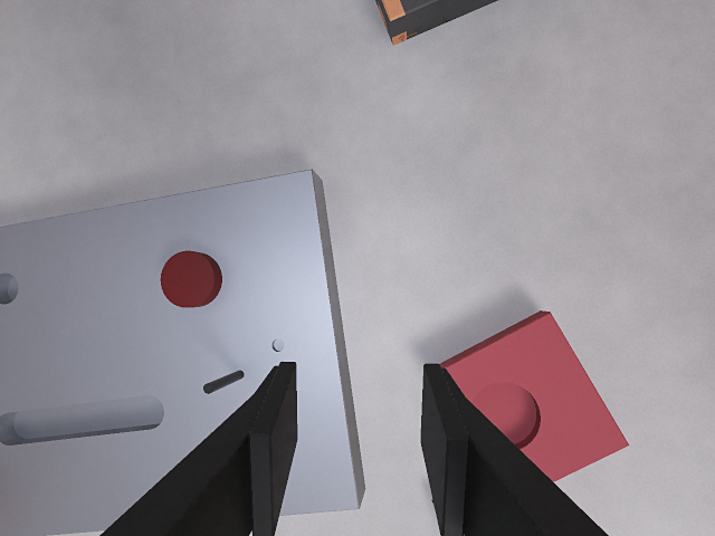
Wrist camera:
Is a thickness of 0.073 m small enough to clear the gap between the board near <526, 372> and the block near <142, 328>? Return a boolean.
False

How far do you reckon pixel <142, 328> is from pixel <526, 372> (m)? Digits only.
0.179

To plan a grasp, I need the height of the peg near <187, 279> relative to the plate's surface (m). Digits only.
0.009

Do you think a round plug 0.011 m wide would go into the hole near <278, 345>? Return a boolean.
False

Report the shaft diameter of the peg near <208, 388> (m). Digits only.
0.004

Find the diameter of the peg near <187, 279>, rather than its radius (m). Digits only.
0.026

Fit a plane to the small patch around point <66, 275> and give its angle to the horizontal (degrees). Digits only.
0

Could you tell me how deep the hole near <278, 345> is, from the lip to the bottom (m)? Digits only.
0.003

